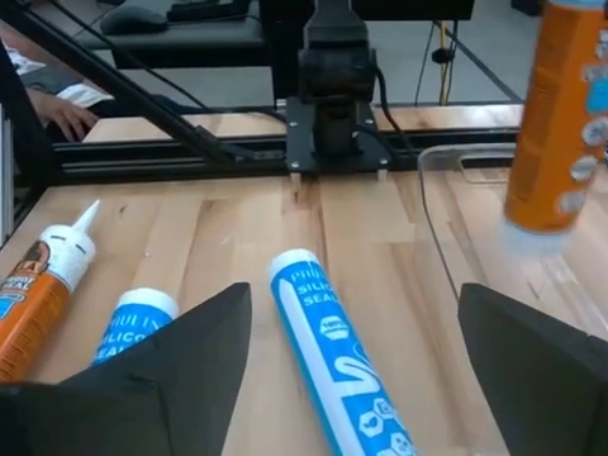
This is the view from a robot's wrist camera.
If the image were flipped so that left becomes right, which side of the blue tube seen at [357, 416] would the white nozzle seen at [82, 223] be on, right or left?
Right
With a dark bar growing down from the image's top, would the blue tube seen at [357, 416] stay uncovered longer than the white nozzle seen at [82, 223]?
Yes
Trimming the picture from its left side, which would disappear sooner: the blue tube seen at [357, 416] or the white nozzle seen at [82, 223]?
The white nozzle
